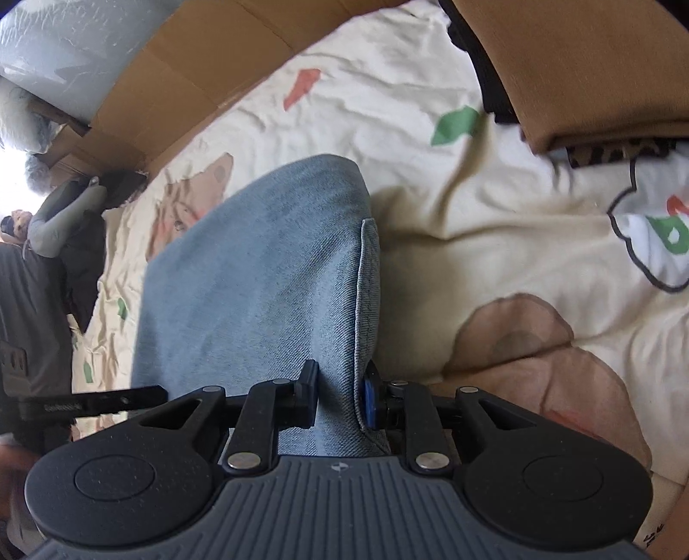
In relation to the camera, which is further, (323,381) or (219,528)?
(323,381)

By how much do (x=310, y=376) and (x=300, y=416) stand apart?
24 millimetres

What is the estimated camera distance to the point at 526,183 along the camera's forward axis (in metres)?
0.17

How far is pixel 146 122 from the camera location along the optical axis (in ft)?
1.83

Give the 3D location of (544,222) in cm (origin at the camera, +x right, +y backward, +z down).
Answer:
(12.0, -16.3, -4.4)

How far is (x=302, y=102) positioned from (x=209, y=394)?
0.37 m

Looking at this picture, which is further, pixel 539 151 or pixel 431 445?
pixel 539 151

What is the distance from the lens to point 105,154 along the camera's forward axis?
2.031 feet

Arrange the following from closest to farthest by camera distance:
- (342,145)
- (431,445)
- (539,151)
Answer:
1. (431,445)
2. (539,151)
3. (342,145)

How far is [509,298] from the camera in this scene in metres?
0.17

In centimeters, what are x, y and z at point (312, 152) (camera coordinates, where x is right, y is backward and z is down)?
(-3.3, -29.8, -14.3)

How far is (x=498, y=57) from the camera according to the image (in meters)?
0.14

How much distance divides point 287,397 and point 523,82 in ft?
0.68

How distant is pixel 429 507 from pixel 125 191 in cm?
86.0

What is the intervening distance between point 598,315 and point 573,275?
28 mm

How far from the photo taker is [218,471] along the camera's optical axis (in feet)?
0.17

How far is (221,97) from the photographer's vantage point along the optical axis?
0.51m

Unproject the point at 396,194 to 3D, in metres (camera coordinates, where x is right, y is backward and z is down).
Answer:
(0.038, -0.226, -0.074)

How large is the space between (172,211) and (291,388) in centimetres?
44.2

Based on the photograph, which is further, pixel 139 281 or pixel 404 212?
pixel 139 281

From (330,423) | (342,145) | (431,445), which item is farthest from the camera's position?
(342,145)

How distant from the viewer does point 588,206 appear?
14.9 centimetres

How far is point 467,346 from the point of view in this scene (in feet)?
0.57
